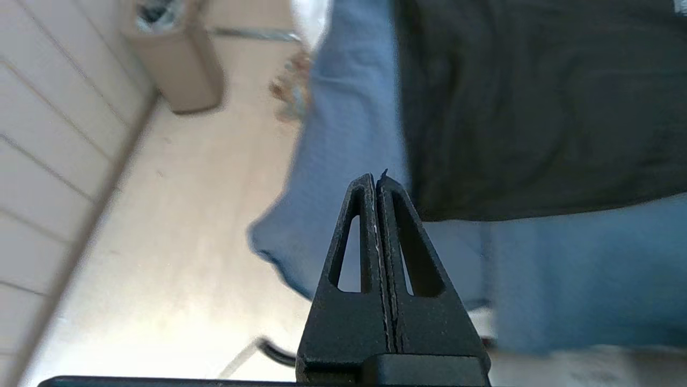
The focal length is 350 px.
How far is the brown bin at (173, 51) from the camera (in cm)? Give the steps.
True size ≈ 20.7 cm
Edges: (143, 62), (209, 39)
Apparent size = √((209 − 143)² + (62 − 39)²) = 70 px
Depth = focal length × true size ÷ apparent size = 350 × 20.7 ÷ 70 = 103.5 cm
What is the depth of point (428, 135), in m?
0.33
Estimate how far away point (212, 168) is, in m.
1.09
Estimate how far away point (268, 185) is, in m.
1.05
